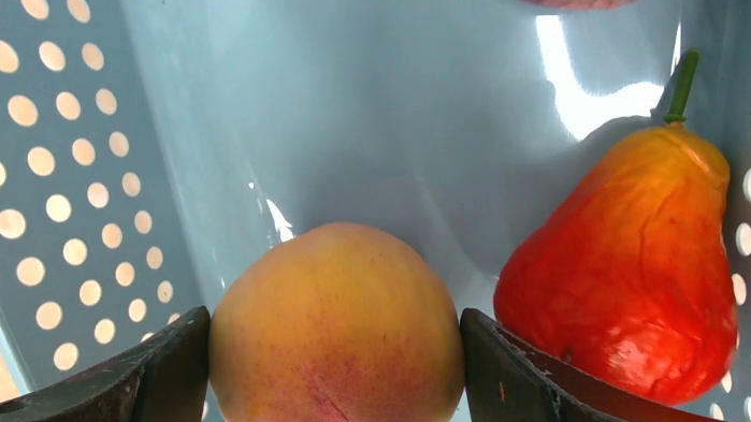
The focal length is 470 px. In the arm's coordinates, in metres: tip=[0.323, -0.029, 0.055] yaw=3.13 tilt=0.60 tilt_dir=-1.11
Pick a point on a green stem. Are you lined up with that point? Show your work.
Green stem: at (689, 59)
Spot straight below the gripper: (340, 319)
Error right in the picture ~ 0.091 m
Error up in the picture ~ 0.079 m
Picture right, in the arm's axes = (cos(yaw), sin(yaw)) = (cos(3.13), sin(3.13)) = (-1.000, 0.012)
Picture up, in the arm's axes = (-sin(yaw), cos(yaw)) = (-0.012, -1.000)
Move = error right * picture right + error up * picture up = 0.091 * (-1.000, 0.012) + 0.079 * (-0.012, -1.000) = (-0.092, -0.078) m
New position = tip + move = (0.323, -0.029) + (-0.092, -0.078) = (0.231, -0.107) m
Distance to move = sqrt((-0.092)**2 + (-0.078)**2) = 0.121 m
Lined up (within 0.02 m)? 0.121 >= 0.02, so no
